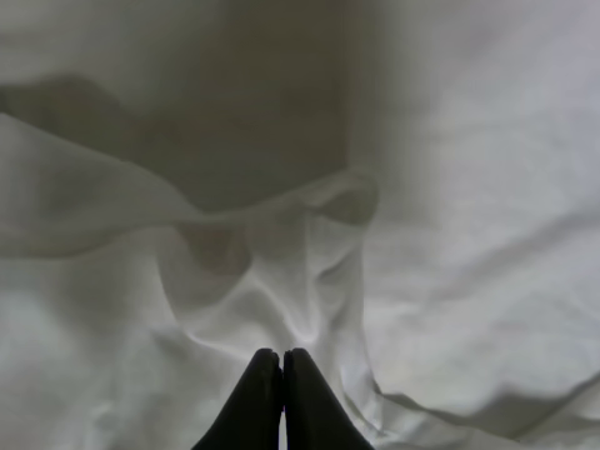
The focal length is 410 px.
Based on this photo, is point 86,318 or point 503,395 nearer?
point 86,318

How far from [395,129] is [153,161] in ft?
0.27

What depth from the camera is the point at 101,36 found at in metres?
0.11

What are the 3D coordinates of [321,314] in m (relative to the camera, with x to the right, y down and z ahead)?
(0.007, 0.030, 0.138)

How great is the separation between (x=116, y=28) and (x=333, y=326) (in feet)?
0.37

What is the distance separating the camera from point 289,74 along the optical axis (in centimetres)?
12.9

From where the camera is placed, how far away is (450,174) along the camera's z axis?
0.503 feet

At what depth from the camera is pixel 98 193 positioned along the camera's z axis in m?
0.11

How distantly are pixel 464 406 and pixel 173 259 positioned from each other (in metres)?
0.14

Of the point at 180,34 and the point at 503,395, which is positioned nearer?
the point at 180,34

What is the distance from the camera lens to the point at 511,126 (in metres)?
0.16

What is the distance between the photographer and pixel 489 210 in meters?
0.16

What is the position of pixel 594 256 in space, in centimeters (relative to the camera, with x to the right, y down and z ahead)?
(12.9, 1.4, 18.2)

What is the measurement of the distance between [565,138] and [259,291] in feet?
0.45

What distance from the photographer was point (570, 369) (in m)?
0.19

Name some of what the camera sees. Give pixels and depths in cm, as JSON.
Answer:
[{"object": "white T-shirt", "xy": [480, 188], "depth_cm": 15.8}]

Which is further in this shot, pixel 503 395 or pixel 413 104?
pixel 503 395

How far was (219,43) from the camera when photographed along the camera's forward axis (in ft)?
0.40
